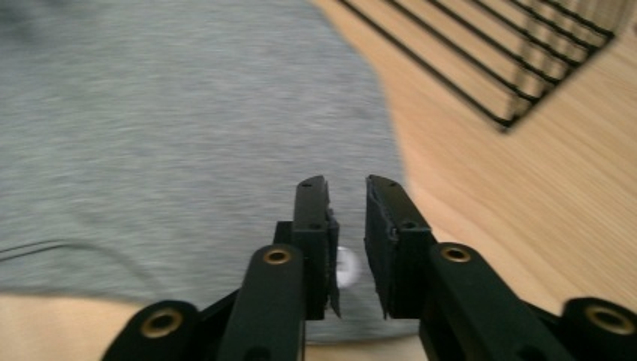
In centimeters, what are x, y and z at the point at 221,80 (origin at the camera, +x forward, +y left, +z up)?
(17.9, 5.3, 5.5)

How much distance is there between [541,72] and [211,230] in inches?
9.12

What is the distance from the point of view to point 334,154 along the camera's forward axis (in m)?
0.163

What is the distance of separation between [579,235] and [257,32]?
0.208m

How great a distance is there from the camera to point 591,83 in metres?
0.220

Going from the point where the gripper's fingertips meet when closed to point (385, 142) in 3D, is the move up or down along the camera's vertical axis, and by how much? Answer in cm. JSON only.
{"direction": "up", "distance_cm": 2.6}

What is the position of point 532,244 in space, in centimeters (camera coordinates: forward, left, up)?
(15.1, -10.0, -3.0)

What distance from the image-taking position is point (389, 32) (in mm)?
221

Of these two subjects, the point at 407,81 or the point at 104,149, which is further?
the point at 407,81

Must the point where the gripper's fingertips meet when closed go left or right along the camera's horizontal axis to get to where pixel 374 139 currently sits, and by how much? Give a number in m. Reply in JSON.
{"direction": "right", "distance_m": 0.021}

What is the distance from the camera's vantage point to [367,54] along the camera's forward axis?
0.677 feet

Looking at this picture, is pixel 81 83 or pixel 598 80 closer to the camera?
pixel 81 83

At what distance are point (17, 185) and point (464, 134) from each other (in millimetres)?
214

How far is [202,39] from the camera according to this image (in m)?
0.193

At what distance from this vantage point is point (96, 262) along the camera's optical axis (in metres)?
0.125

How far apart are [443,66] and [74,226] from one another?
21.6 centimetres

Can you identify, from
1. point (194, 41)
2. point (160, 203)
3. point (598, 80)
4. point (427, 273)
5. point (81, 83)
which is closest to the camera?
point (427, 273)

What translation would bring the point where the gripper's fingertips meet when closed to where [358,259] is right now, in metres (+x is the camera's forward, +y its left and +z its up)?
(0.016, -0.007, -0.025)

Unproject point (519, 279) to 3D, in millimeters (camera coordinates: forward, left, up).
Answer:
(141, -88, -43)

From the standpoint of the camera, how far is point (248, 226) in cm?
13.9

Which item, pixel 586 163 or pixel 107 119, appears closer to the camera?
pixel 107 119

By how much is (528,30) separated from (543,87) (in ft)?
0.203

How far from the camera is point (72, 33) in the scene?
0.182 m

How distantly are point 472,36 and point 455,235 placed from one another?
0.158 metres

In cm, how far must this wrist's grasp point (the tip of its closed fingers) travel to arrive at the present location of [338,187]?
4.2

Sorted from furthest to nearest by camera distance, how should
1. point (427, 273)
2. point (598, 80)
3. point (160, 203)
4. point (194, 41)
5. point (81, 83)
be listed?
1. point (598, 80)
2. point (194, 41)
3. point (81, 83)
4. point (160, 203)
5. point (427, 273)

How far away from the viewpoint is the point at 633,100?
0.712 feet
